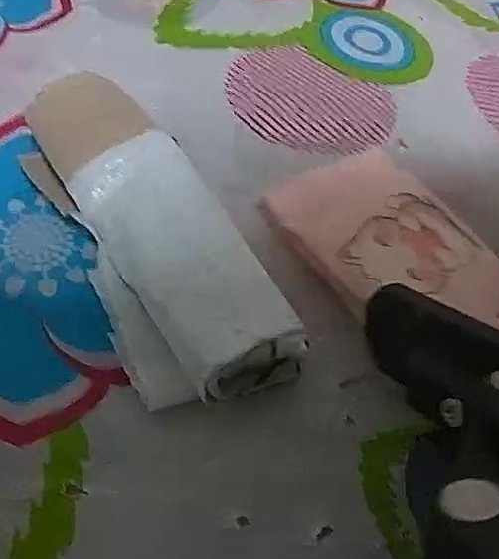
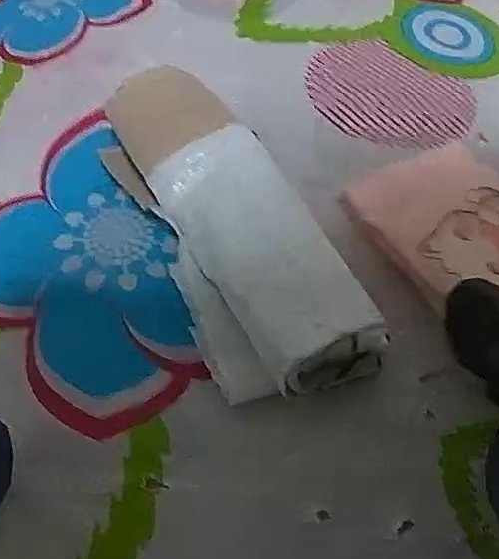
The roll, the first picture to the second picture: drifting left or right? right
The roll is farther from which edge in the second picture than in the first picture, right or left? left
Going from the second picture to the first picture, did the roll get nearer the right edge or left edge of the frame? left edge
